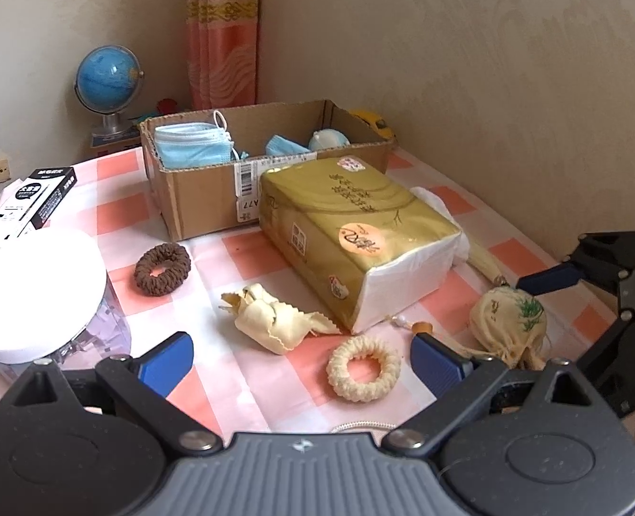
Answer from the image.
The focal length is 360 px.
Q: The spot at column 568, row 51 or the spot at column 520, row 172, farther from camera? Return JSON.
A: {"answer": "spot at column 520, row 172"}
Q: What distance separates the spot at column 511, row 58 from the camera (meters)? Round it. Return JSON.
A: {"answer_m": 0.31}
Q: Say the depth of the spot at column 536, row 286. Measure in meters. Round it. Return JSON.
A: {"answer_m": 0.24}
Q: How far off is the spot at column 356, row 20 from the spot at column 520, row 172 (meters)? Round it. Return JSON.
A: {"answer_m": 0.37}
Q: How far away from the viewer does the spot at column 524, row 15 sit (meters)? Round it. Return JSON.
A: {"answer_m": 0.27}
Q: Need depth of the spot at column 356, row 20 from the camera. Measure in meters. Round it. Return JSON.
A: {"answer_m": 0.49}
